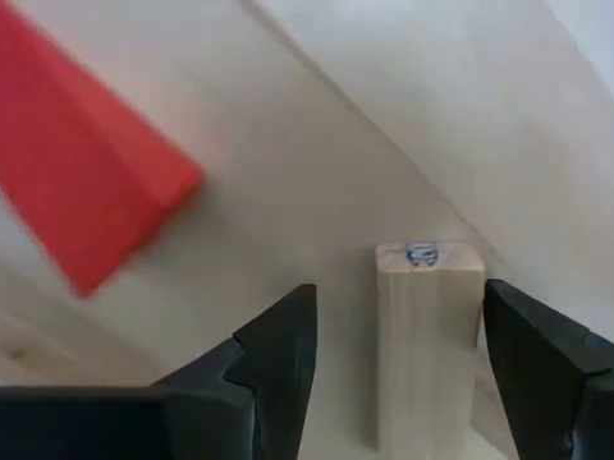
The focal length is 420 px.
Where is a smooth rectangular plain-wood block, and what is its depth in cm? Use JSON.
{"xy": [430, 293], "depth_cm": 10.1}
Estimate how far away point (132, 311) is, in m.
0.121
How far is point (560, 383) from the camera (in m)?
0.069
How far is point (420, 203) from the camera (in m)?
0.110
